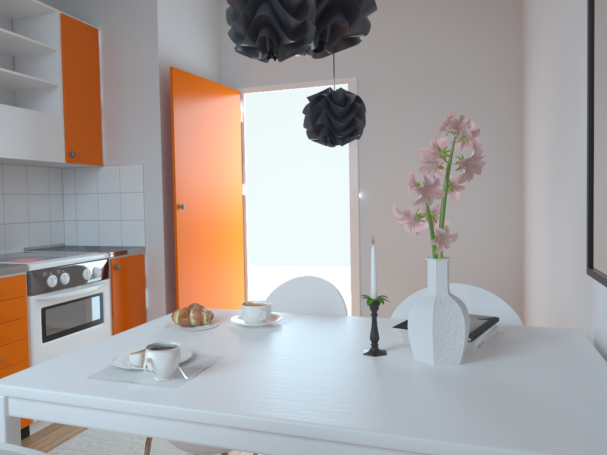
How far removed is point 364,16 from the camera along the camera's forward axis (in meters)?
1.24

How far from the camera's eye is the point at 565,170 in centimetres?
188

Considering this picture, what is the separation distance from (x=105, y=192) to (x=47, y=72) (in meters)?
0.84

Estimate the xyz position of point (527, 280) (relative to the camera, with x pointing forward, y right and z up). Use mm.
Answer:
(3216, 1467, -361)

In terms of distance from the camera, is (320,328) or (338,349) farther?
(320,328)

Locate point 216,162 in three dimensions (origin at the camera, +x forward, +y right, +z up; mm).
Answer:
(3842, -524, 432)

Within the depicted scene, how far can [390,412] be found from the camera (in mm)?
936

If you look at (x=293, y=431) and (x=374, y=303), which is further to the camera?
(x=374, y=303)

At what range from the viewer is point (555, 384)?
3.47 feet

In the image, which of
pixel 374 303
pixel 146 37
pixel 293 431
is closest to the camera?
pixel 293 431

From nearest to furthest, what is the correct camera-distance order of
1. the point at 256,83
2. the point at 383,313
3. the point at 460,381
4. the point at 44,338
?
the point at 460,381 < the point at 44,338 < the point at 383,313 < the point at 256,83

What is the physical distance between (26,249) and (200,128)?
1.39 m

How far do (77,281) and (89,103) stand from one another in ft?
4.11

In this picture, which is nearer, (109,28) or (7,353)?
(7,353)

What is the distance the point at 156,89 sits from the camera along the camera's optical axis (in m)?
3.43

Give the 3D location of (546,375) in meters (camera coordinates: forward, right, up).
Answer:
(1.11, 0.55, -0.33)

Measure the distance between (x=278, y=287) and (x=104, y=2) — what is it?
2.59 meters

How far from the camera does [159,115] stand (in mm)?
3434

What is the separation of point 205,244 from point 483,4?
2539 mm

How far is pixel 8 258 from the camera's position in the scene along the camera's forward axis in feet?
9.60

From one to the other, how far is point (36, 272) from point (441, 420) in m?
2.31

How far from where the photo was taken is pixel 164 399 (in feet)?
3.33

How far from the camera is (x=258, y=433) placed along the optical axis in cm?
93
